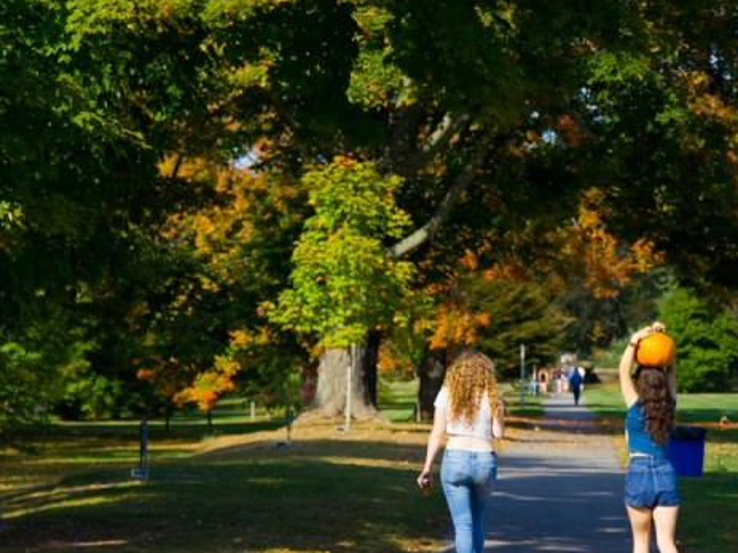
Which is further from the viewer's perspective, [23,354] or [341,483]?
[23,354]

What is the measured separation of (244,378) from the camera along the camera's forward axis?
5193 cm

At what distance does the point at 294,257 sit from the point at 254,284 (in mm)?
3659

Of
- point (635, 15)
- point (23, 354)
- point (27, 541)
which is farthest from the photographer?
point (23, 354)

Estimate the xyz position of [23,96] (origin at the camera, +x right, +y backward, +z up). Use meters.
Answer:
(-2.47, -13.18, 1.29)

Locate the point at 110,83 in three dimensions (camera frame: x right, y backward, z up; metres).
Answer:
(-2.21, -15.79, 1.65)

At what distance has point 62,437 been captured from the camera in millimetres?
54214

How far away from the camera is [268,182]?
139 feet

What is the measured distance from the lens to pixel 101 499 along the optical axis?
21.4 m

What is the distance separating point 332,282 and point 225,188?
6.84m

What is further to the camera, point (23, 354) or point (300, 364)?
point (300, 364)

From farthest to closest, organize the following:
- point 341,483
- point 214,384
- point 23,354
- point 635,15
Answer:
point 214,384, point 23,354, point 341,483, point 635,15

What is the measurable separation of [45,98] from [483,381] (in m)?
3.74

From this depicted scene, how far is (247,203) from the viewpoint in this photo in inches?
1753

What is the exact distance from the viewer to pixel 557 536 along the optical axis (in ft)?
57.7

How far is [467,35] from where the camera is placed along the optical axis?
15.0m

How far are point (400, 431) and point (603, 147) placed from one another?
7407 mm

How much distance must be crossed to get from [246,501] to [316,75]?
560cm

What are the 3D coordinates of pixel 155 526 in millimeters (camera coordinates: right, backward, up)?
(-2006, -17343, -2351)

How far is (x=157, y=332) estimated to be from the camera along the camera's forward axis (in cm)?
2424

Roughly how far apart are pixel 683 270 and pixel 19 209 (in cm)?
3117

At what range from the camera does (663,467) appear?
1226cm
